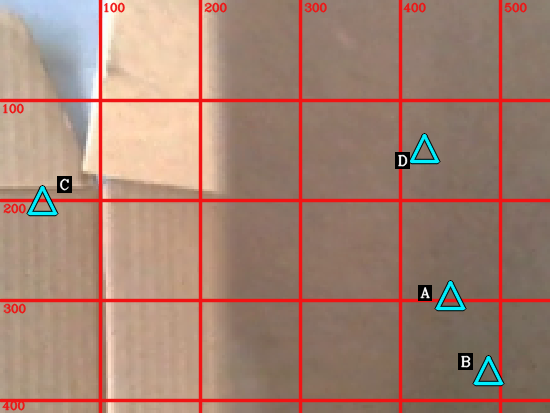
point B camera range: 5.5 cm
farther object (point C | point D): Point C
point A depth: 5.5 cm
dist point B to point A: 0.7 cm
